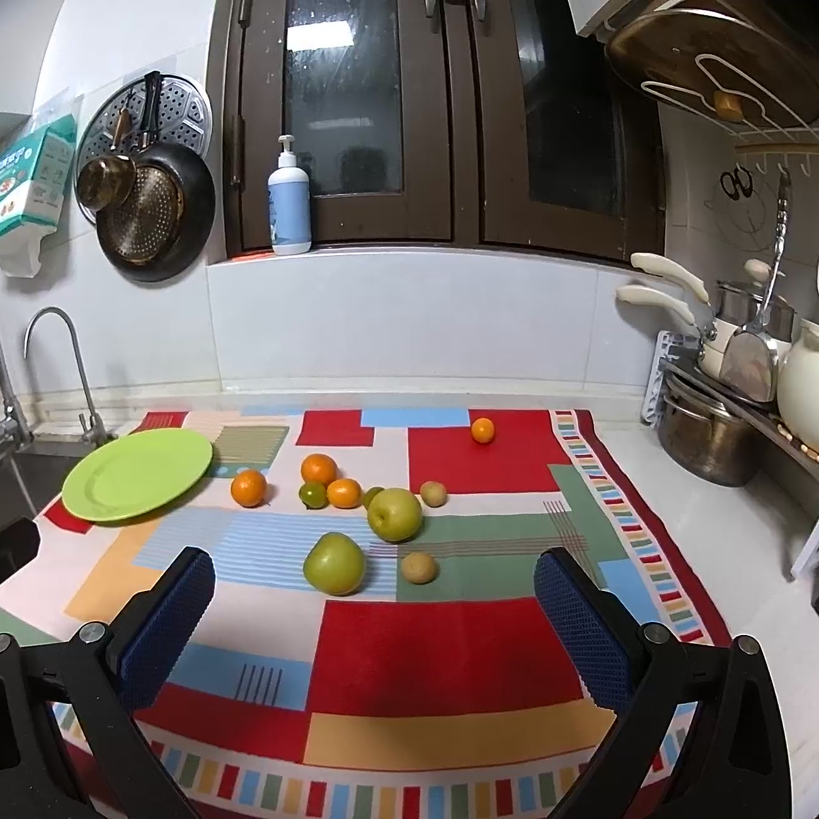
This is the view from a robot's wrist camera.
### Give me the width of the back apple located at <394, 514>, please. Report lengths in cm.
Around 5.0 cm, I'd say.

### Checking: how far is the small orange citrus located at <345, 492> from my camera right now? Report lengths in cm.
38.6 cm or so.

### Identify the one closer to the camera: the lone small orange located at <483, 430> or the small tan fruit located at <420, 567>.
Pretty sure it's the small tan fruit.

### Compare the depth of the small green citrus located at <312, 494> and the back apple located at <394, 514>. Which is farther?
I think the small green citrus.

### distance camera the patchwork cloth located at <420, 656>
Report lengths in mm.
240 mm.

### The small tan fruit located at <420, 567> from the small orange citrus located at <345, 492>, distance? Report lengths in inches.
My estimate is 4.8 in.

